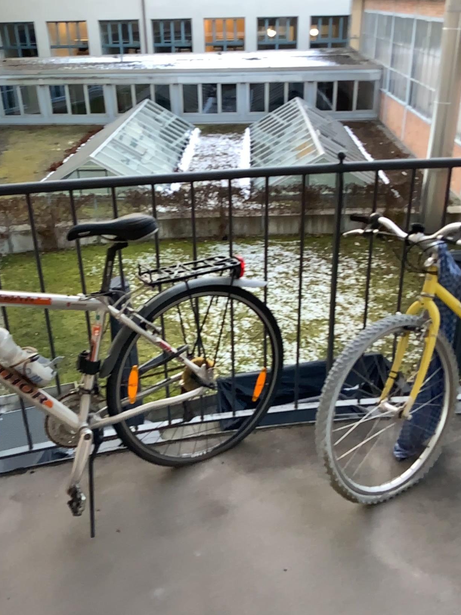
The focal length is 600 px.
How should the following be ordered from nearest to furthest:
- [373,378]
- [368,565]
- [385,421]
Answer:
[368,565] → [373,378] → [385,421]

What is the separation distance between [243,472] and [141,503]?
14.6 inches

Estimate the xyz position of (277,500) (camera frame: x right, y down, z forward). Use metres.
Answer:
(0.16, 0.64, 2.02)

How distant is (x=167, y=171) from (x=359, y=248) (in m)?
0.79

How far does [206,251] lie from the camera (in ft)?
6.80

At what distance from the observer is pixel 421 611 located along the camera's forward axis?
5.47ft

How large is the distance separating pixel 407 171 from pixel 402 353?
620 millimetres

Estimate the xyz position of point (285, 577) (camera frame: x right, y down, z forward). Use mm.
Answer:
(161, 779, 1754)

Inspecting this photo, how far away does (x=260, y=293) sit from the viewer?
212cm

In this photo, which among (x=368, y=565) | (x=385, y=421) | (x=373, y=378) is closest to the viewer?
(x=368, y=565)

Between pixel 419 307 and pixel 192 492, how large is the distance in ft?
3.27

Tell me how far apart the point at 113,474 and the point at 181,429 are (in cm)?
30

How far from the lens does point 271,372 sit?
2263 mm

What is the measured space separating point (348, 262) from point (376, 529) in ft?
3.05

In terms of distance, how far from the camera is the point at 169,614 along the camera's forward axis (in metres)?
1.66

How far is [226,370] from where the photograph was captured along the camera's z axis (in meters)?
2.21

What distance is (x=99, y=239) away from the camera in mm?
1866

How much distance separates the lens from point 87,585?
173cm

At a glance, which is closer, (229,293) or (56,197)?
(56,197)

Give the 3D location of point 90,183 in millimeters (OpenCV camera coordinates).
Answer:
(-431, -383, 1831)

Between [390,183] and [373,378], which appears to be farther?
[390,183]

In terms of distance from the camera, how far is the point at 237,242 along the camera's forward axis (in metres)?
2.07

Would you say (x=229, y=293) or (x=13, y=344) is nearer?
(x=13, y=344)
